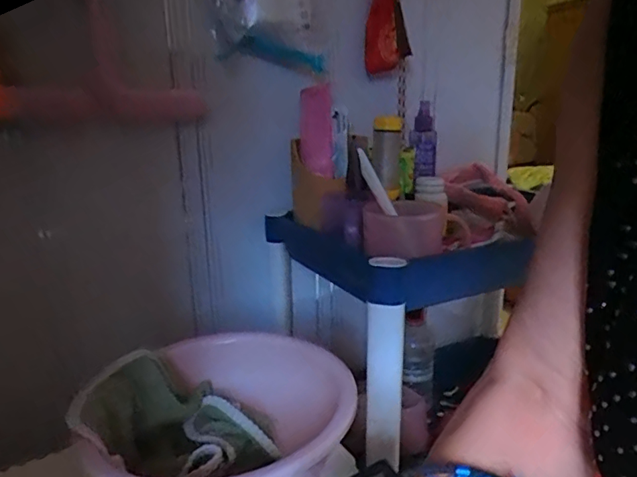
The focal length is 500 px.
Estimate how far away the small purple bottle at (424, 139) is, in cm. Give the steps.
Edges: (422, 100), (422, 176)
Physical size ~ 11.9 cm
Size in the image = 176 - 100 = 76 px
Depth = focal length * physical size / size in the image = 500 * 11.9 / 76 = 78.3 cm
